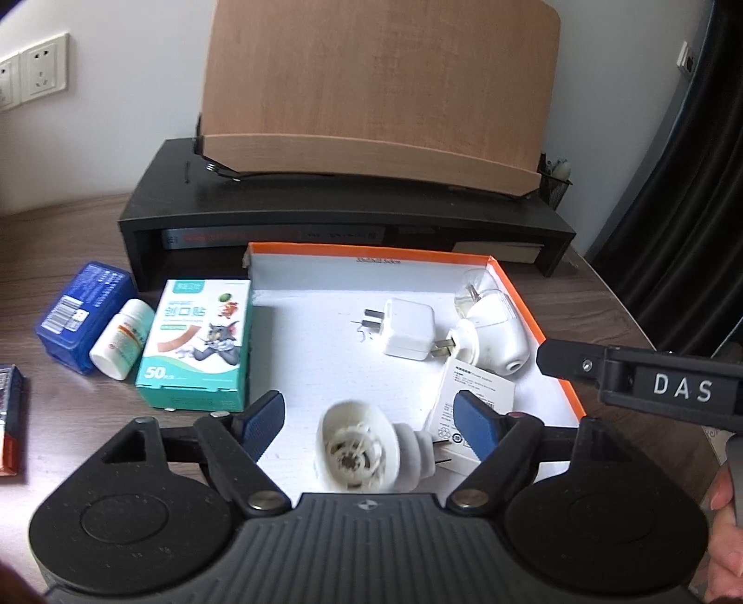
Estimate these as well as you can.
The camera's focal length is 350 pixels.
From the camera's view, the square white charger is not on which side of the small white bottle near 122,344: left or right? -> left
Would pushing the square white charger to the left, as seen from the camera, move it toward the small white bottle near 122,344? -> yes
